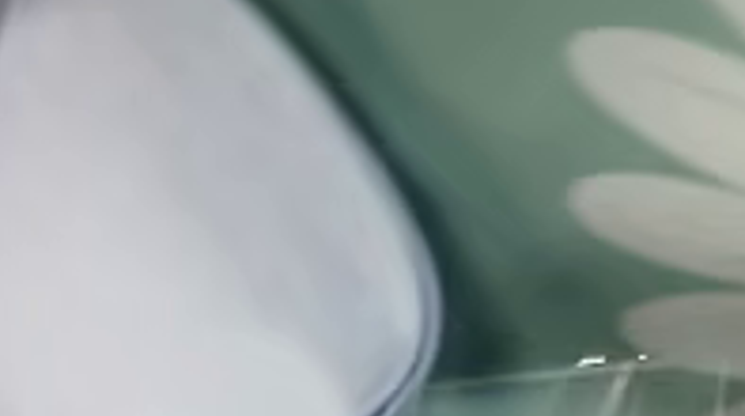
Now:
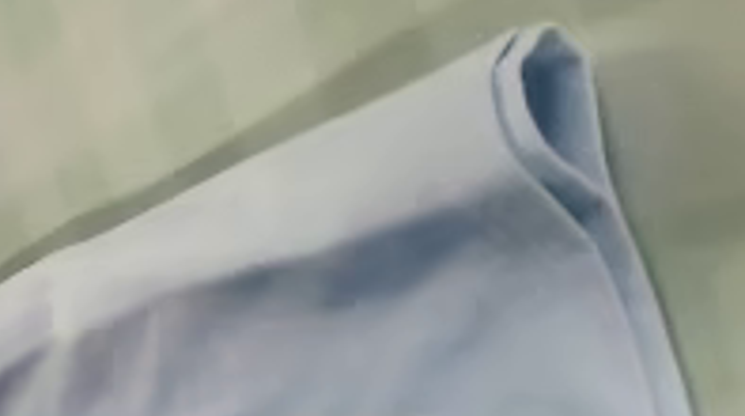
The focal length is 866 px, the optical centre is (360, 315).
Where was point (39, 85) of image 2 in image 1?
out of view
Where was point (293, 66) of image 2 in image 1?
out of view
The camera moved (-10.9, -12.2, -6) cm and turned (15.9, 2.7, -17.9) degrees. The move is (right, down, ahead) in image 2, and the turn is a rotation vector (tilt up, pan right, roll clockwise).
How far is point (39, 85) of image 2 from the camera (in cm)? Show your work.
Match in image 1: out of view, so can't triangulate
Depth ≈ 35.0 cm
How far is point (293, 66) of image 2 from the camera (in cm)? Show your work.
Match in image 1: out of view, so can't triangulate
Depth ≈ 25.1 cm
